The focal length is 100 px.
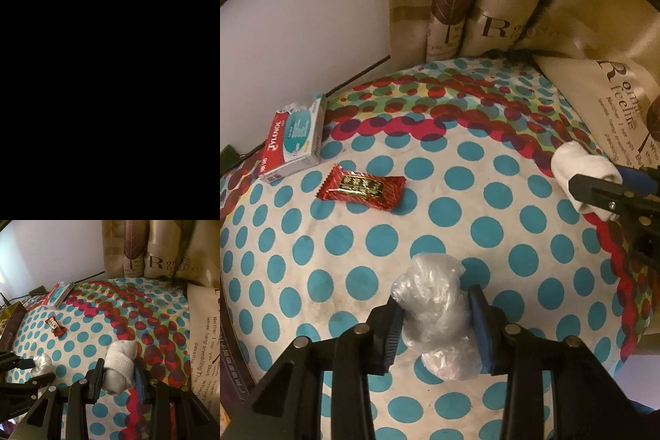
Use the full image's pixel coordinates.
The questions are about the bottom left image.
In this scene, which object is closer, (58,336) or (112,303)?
(58,336)

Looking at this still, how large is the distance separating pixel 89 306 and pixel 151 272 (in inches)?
7.60

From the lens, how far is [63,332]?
205 millimetres

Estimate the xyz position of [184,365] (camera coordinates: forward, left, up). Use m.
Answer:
(0.134, -0.123, -0.059)

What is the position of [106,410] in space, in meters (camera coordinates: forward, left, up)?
(0.118, 0.007, -0.115)

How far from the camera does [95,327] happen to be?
204mm

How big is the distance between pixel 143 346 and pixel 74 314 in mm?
169

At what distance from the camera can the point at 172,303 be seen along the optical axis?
0.705 ft

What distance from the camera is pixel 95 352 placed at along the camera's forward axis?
17.3cm

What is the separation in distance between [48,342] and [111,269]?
25.9 centimetres

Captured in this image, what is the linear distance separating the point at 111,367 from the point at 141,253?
0.268 meters

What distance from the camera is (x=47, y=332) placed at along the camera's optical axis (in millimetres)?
217

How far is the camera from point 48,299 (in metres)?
0.261

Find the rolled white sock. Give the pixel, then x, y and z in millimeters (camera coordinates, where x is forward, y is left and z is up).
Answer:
(119, 369), at (93, -9, -37)

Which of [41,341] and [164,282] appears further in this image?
[164,282]

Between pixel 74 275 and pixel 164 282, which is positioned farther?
pixel 74 275

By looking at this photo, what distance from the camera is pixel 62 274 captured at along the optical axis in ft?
0.980

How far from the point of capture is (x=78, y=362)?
167mm
